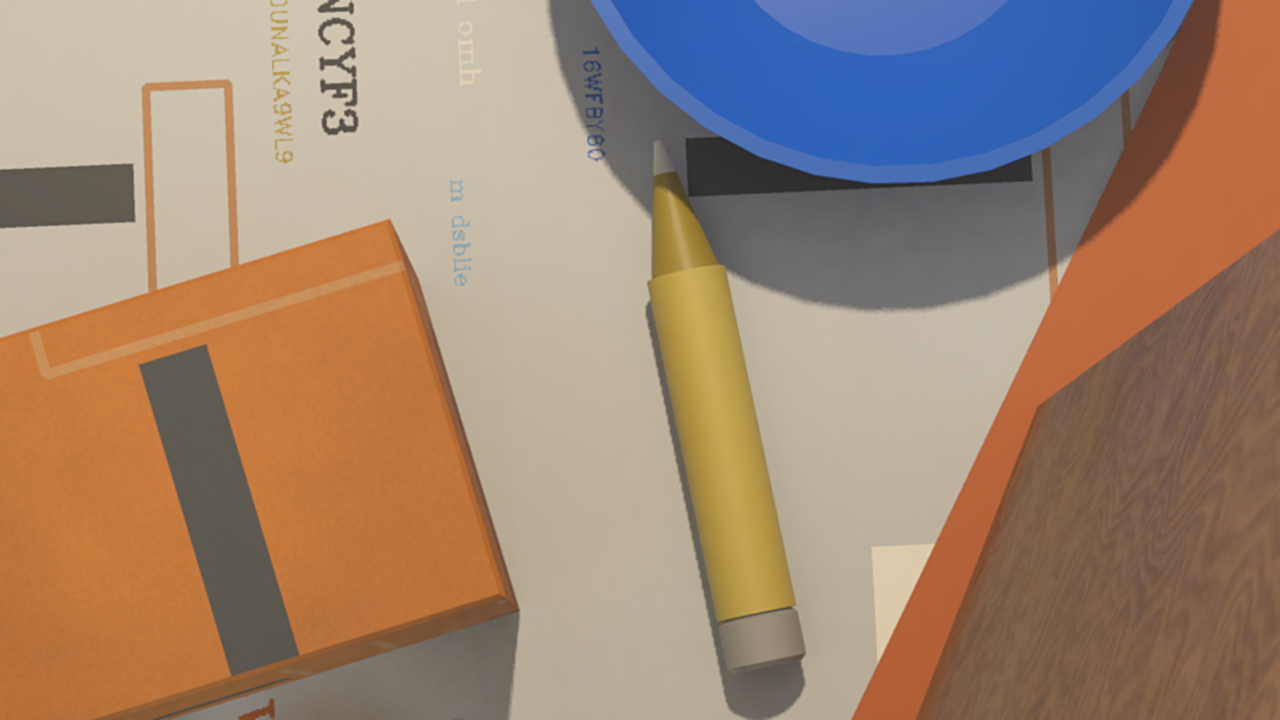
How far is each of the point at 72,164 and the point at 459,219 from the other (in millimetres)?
71

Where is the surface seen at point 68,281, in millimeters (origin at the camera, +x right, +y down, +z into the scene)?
(-104, -14, 649)

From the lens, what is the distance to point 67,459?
56.3 cm

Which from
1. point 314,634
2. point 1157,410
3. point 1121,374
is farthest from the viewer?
point 314,634

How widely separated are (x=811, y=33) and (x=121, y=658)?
0.178m

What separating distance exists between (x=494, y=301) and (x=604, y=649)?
0.216ft

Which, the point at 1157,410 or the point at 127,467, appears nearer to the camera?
the point at 1157,410

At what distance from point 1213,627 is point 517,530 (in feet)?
1.029

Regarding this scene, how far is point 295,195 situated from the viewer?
65.0cm

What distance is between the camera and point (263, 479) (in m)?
0.563

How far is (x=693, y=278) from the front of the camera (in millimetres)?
635

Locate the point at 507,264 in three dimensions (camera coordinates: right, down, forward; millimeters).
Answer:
(-24, -17, 649)

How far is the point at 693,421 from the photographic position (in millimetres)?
634

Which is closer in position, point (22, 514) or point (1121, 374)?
point (1121, 374)

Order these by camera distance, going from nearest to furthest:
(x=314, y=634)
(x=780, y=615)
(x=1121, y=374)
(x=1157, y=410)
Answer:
1. (x=1157, y=410)
2. (x=1121, y=374)
3. (x=314, y=634)
4. (x=780, y=615)

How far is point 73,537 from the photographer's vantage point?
1.844 feet

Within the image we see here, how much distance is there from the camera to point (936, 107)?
2.096 ft

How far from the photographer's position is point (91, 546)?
0.562m

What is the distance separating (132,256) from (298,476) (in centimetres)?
10.1

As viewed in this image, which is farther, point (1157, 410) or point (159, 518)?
point (159, 518)

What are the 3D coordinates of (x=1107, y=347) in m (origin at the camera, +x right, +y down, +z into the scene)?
(0.085, -0.002, 0.647)

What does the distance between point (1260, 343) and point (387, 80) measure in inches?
11.55

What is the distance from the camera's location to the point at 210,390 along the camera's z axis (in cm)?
56.5
